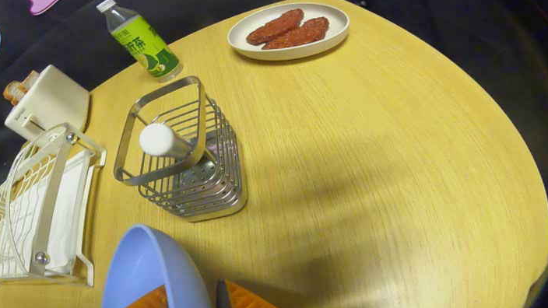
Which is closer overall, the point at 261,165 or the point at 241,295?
the point at 241,295

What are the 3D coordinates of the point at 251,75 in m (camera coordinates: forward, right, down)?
(0.332, -0.025, -0.122)

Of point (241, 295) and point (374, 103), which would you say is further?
point (374, 103)

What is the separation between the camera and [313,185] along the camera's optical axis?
0.213 meters

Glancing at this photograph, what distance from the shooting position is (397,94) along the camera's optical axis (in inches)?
9.74

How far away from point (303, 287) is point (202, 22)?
67.8 centimetres

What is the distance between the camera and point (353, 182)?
0.206 meters

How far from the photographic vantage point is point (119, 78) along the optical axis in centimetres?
50.9

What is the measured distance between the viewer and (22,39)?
354 millimetres

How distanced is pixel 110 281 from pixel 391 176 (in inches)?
10.38

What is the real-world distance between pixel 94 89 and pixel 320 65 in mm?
571

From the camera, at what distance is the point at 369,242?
0.173 metres

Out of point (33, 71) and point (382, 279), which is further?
point (33, 71)

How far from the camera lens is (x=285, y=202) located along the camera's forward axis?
210 millimetres

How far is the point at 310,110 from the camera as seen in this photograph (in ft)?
0.867

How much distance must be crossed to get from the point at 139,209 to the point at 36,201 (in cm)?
28.1

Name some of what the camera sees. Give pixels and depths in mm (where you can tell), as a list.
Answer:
- white-handled spoon (163, 141)
- light-blue round plate (156, 281)
- steel wire basket (194, 165)
- white wire dish rack (32, 211)
- wooden desk (359, 189): 201 mm

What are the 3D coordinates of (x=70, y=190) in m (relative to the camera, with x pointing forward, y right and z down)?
(0.285, -0.296, 0.056)
